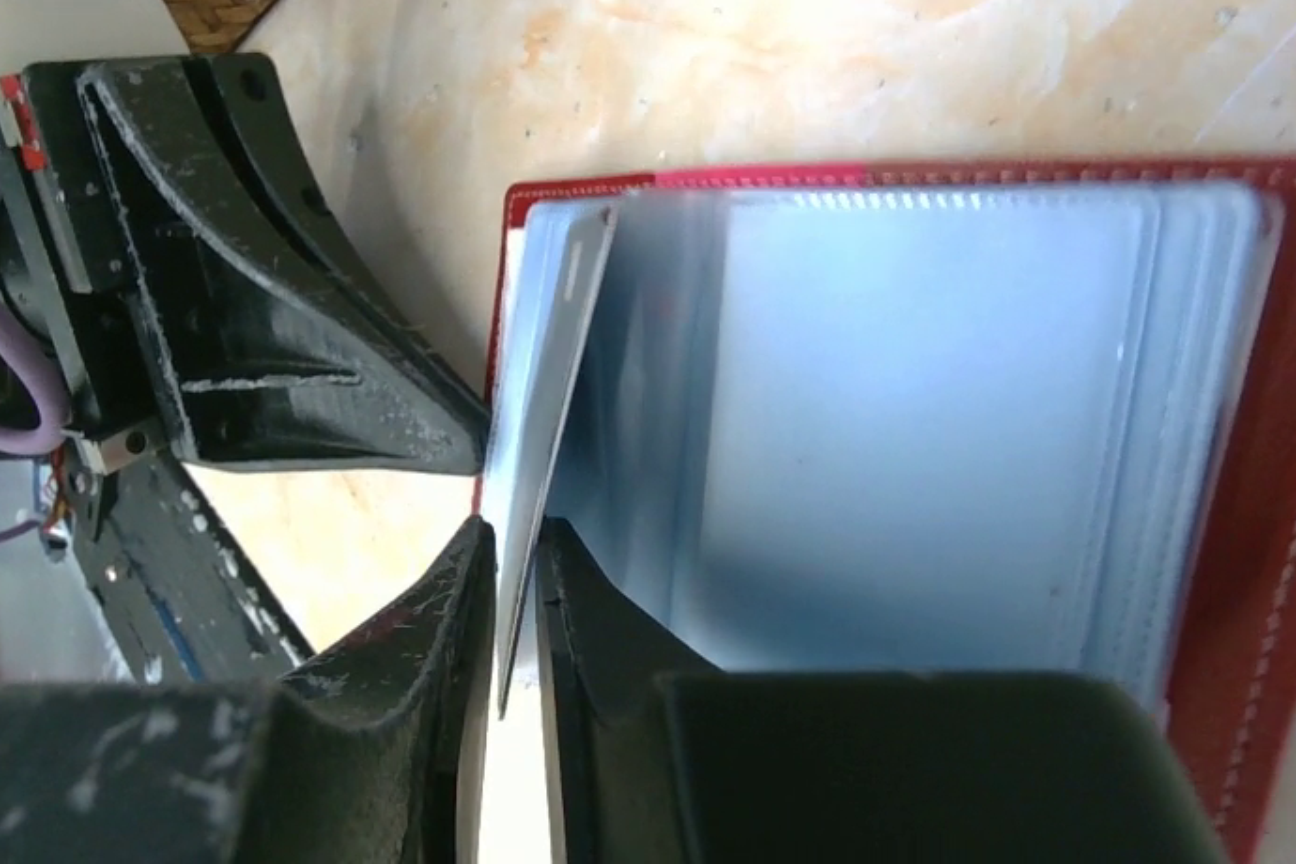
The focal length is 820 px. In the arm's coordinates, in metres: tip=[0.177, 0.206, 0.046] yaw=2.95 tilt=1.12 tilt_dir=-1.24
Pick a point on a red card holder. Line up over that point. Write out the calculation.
Red card holder: at (1261, 592)
Going straight down, the gripper lands at: (620, 520)
Offset right in the picture ≈ 0.101 m
Offset up in the picture ≈ -0.002 m
Picture right, in the arm's axes = (cos(yaw), sin(yaw)) = (cos(2.95), sin(2.95)) = (-0.982, 0.190)
Picture up, in the arm's axes = (-sin(yaw), cos(yaw)) = (-0.190, -0.982)
Move = offset right × picture right + offset up × picture up = 0.101 × (-0.982, 0.190) + (-0.002) × (-0.190, -0.982) = (-0.099, 0.021) m
Target = tip + move = (0.177, 0.206) + (-0.099, 0.021) = (0.078, 0.227) m
Distance to move = √((-0.099)² + 0.021²) = 0.101 m
Lined up before moving (within 0.02 m)? 0.101 ≥ 0.02, so no
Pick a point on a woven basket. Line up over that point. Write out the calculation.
Woven basket: at (226, 0)
Going straight down, the gripper lands at: (620, 520)
Offset right in the picture ≈ -0.158 m
Offset up in the picture ≈ 0.166 m
Picture right, in the arm's axes = (cos(yaw), sin(yaw)) = (cos(2.95), sin(2.95)) = (-0.982, 0.190)
Picture up, in the arm's axes = (-sin(yaw), cos(yaw)) = (-0.190, -0.982)
Move = offset right × picture right + offset up × picture up = -0.158 × (-0.982, 0.190) + 0.166 × (-0.190, -0.982) = (0.124, -0.193) m
Target = tip + move = (0.177, 0.206) + (0.124, -0.193) = (0.301, 0.013) m
Distance to move = √(0.124² + (-0.193)²) = 0.229 m
Lined up before moving (within 0.02 m)? 0.229 ≥ 0.02, so no
